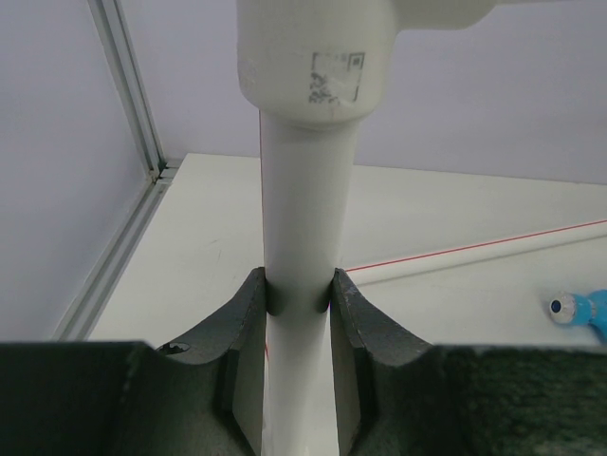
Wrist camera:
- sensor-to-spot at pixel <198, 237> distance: 0.522 m.
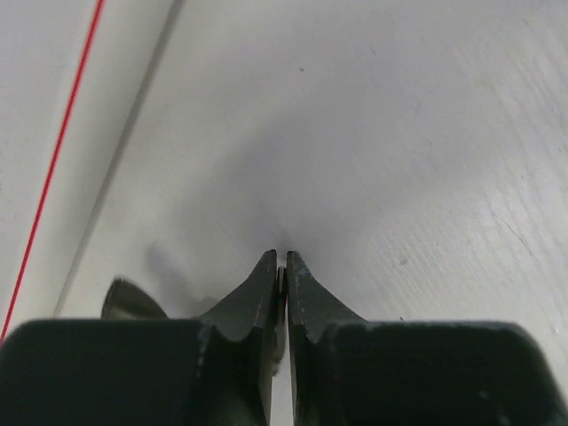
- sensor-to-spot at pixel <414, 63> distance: 0.108 m.
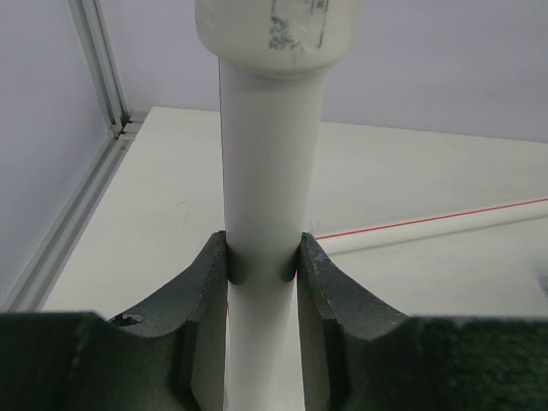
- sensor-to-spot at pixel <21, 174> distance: 0.473 m.
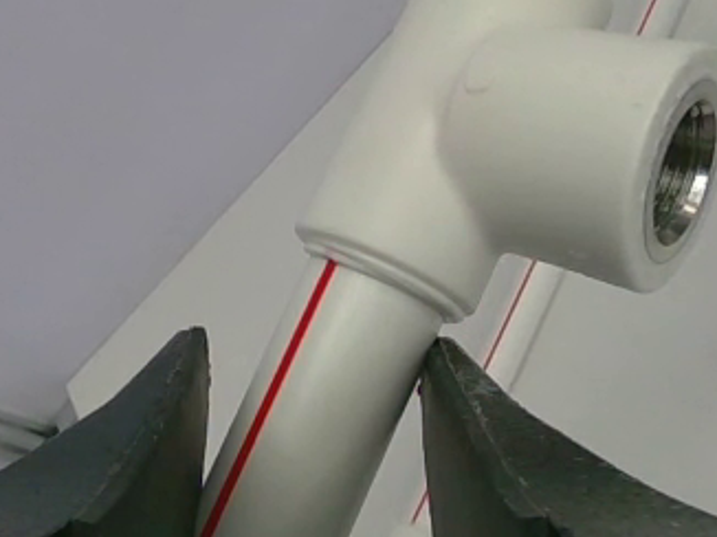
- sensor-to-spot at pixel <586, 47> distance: 0.121 m.
